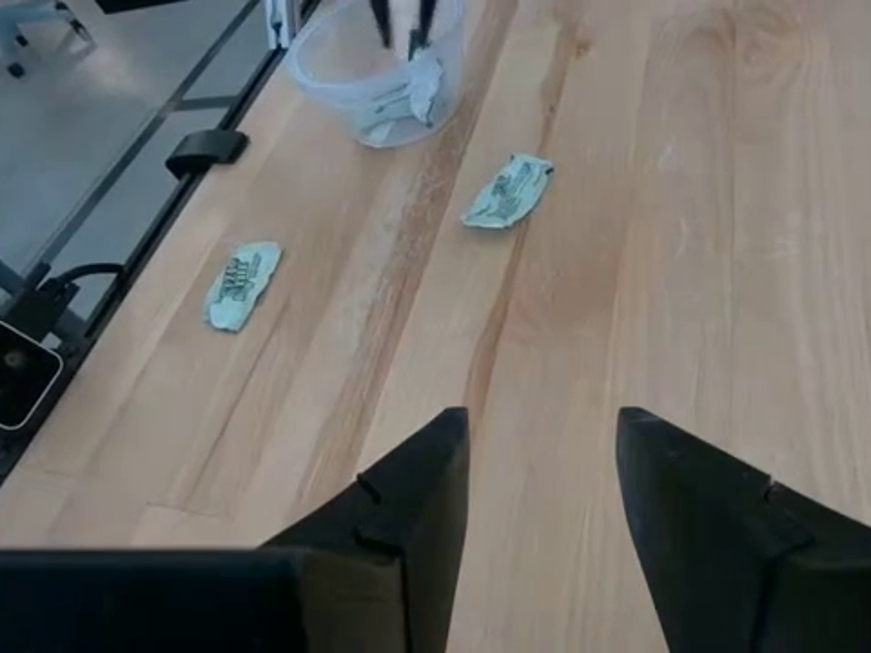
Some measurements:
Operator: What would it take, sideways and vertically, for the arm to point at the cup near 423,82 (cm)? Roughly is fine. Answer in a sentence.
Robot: The planar move that aligns the end effector with the cup near 423,82 is 4 cm to the left and 7 cm up.
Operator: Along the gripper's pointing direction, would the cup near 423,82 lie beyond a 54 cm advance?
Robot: no
